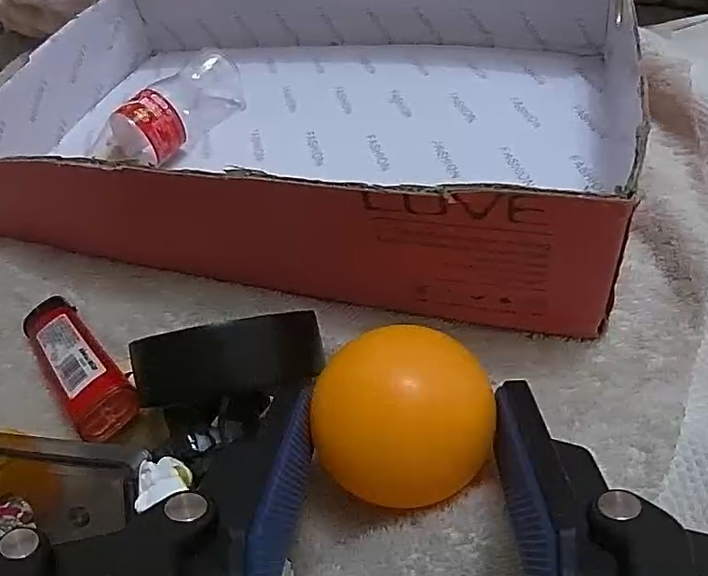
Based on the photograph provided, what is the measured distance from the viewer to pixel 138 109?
8.60 inches

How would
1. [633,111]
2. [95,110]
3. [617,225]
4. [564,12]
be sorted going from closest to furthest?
[617,225] → [633,111] → [564,12] → [95,110]

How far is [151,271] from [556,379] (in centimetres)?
14.2

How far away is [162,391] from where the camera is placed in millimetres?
122

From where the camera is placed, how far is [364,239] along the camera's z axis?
149mm

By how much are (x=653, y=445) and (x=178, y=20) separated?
12.96 inches

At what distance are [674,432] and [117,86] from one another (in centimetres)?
33.4

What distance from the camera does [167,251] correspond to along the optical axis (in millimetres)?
188

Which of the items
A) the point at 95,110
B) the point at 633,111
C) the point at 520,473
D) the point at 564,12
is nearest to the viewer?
the point at 520,473

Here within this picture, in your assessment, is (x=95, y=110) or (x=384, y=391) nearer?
(x=384, y=391)

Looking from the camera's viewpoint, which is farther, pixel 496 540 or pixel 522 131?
pixel 522 131

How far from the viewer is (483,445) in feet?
0.356

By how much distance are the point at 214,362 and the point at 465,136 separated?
0.142 meters

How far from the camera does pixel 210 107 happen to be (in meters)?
0.264

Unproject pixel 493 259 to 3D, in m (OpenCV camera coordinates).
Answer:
(0.035, -0.007, 0.140)

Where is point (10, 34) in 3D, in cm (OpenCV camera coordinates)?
(-31.5, -21.8, 41.0)

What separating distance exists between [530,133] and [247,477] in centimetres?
17.6

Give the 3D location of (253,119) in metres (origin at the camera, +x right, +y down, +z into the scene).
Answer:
(-0.047, -0.076, 0.251)

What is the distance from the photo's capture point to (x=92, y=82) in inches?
11.60

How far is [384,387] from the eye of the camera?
0.106 meters

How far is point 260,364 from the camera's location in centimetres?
12.3

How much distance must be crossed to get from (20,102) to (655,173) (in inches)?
11.74

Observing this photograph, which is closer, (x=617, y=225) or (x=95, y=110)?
(x=617, y=225)
